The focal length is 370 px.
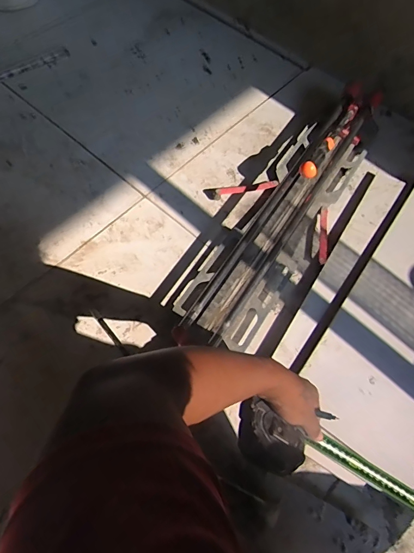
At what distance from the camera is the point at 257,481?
0.56m

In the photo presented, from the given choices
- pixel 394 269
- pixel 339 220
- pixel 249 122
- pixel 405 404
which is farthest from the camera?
pixel 249 122

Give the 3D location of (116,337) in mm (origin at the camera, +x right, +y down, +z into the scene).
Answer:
(-163, 110, 670)

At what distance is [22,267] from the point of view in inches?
28.50

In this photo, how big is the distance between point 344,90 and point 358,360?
0.65 metres

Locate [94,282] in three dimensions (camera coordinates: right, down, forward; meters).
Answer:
(-0.216, 0.011, 0.715)

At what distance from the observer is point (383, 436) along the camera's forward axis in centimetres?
58.7

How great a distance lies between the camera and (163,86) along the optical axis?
3.243ft

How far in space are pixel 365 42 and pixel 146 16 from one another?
0.64 meters

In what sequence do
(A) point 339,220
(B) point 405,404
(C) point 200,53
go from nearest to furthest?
(B) point 405,404 → (A) point 339,220 → (C) point 200,53

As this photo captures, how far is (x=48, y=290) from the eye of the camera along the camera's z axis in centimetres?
70.0

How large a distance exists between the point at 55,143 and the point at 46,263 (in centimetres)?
32.5

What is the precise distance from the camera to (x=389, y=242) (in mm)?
760

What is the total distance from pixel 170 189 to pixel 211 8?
2.526 ft

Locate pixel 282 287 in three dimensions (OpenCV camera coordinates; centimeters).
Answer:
(14.5, 2.1, 71.3)

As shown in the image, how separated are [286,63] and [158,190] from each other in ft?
2.00

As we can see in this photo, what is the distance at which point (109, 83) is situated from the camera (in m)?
0.99

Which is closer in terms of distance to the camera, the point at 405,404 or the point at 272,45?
the point at 405,404

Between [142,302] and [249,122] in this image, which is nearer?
[142,302]

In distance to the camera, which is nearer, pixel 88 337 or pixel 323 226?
pixel 88 337

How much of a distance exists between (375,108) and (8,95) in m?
0.93

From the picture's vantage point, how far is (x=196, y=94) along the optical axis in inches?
38.88

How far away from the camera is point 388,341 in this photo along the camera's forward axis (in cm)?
65.2
